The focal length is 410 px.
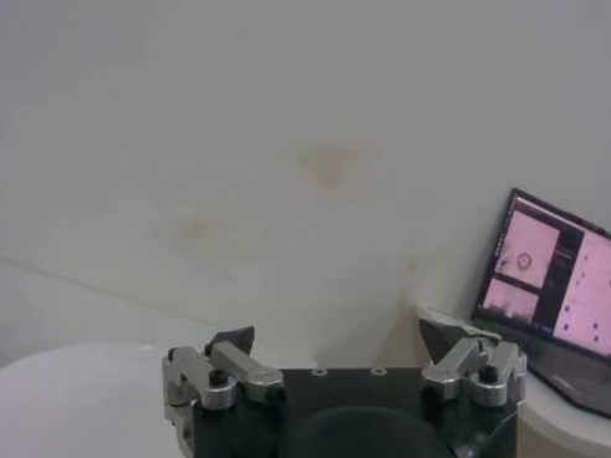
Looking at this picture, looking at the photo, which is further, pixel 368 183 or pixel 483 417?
pixel 368 183

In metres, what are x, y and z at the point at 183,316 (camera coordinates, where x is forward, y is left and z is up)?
(0.671, 0.197, -0.143)

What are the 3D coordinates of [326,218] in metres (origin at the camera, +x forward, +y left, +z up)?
(0.693, -0.037, 0.017)

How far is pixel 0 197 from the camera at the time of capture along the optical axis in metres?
0.608

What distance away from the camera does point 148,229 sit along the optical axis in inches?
25.50

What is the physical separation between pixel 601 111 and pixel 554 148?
12.0 cm

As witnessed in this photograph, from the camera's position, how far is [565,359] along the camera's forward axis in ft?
2.200

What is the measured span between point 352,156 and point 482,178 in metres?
0.246

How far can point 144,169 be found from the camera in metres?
0.634

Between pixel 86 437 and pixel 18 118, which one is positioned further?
pixel 18 118

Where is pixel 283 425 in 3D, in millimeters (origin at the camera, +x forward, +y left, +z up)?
(137, 7, -66)

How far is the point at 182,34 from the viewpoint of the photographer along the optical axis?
0.613 metres

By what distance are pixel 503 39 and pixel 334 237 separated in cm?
44.8

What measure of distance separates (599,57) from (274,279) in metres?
0.715

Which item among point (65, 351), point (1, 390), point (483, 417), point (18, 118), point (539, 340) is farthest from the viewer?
point (539, 340)

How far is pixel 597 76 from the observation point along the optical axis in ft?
2.420

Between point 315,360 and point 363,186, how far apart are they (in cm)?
31.4

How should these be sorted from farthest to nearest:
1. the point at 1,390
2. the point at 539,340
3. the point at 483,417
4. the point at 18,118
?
the point at 539,340 → the point at 18,118 → the point at 1,390 → the point at 483,417

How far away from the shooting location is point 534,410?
16.72 inches

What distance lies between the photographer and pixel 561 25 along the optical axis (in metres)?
0.708

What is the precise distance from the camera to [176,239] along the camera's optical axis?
657 millimetres

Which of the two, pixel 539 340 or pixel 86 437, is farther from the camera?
pixel 539 340

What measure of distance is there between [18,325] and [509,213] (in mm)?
768
